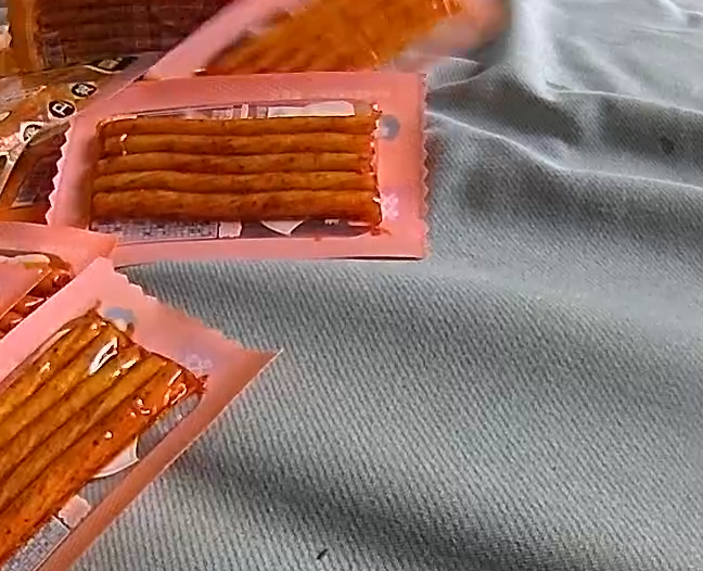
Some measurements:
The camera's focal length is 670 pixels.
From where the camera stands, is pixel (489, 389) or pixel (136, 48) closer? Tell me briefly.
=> It's pixel (489, 389).
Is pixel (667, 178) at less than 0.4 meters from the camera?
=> yes
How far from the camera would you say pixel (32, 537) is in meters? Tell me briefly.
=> Roughly 0.117 meters.
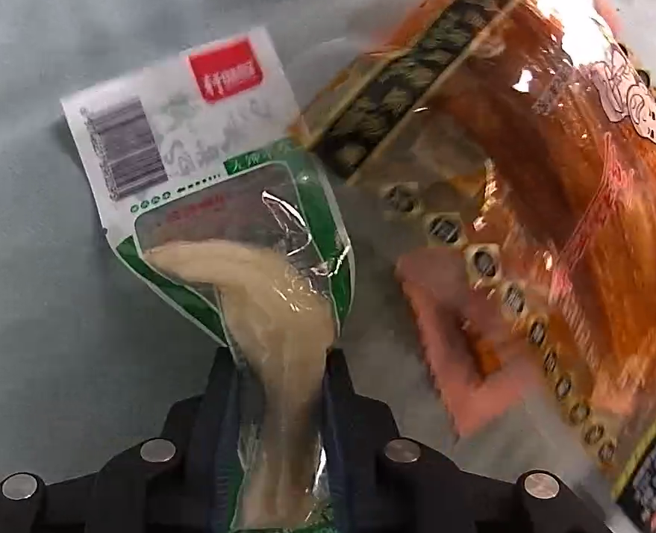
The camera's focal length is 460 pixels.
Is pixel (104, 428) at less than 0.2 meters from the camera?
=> yes
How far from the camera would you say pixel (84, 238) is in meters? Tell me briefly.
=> Roughly 0.104 meters.
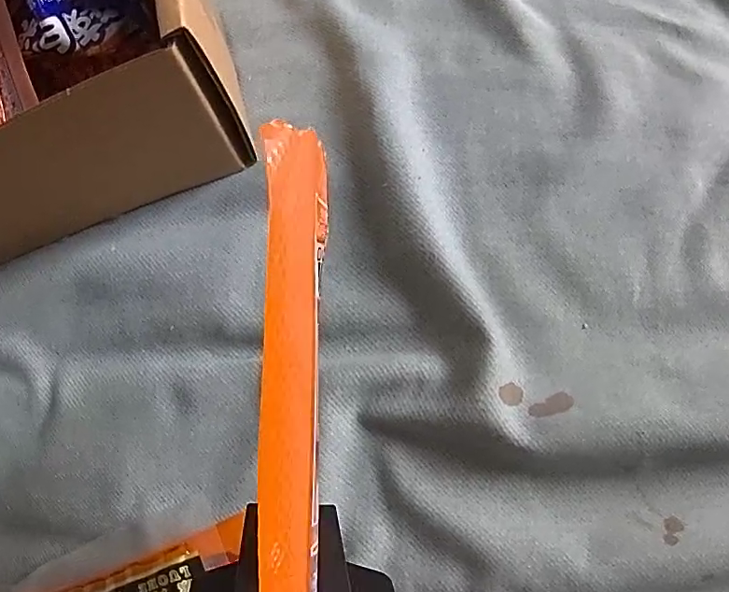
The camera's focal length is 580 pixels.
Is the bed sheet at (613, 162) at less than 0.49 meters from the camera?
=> yes
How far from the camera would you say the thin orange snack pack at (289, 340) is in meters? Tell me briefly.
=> Roughly 0.081 meters.
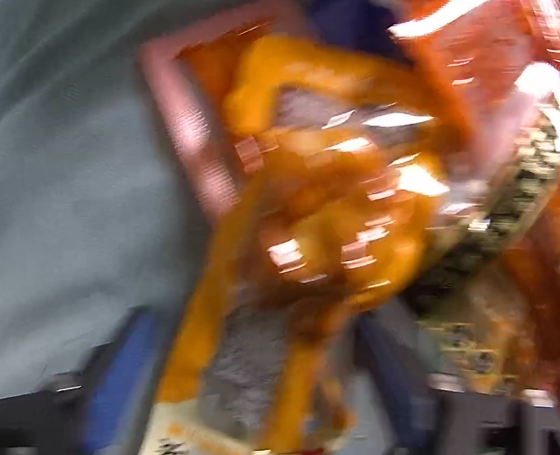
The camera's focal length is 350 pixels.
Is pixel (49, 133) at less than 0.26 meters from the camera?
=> yes
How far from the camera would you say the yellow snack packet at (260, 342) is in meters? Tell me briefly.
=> Roughly 0.101 meters.
